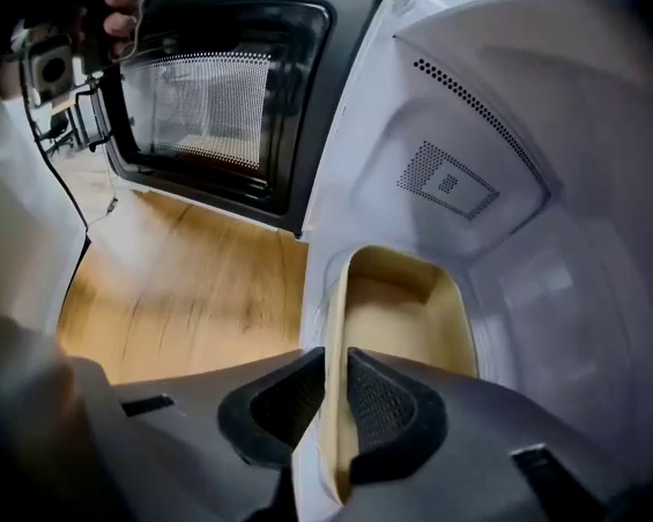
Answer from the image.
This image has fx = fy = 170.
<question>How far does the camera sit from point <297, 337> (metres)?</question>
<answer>0.179 m</answer>
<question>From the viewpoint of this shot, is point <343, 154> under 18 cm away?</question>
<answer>yes</answer>
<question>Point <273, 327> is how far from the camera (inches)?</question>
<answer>7.0 in</answer>
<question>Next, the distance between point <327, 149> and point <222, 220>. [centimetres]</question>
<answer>17.7 cm</answer>
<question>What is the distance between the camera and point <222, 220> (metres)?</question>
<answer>0.223 m</answer>
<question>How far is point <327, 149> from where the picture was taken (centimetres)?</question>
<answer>12.6 cm</answer>
